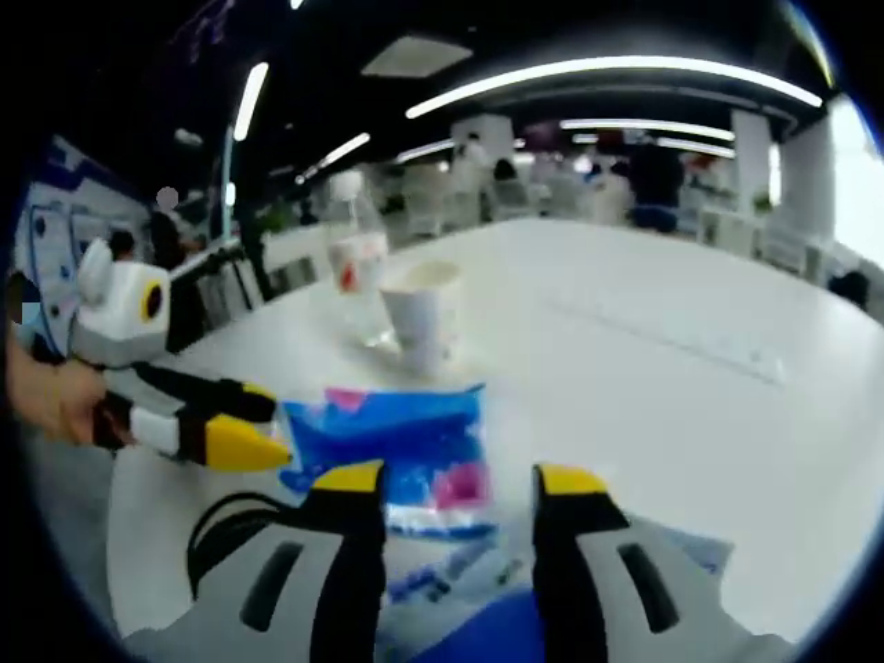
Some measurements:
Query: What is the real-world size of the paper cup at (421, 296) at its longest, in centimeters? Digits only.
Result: 9.6
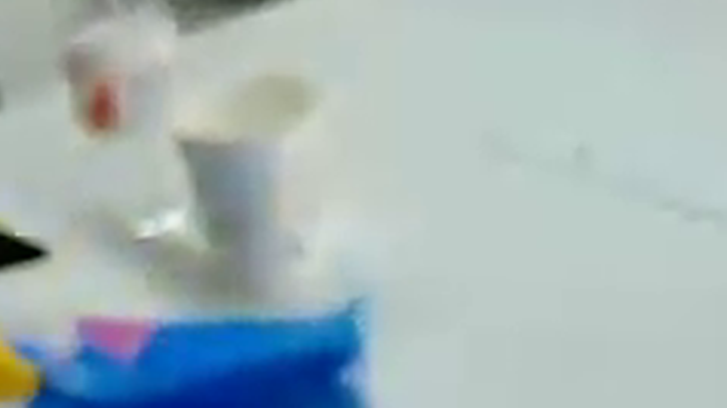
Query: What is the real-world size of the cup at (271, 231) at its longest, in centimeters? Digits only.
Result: 9.7
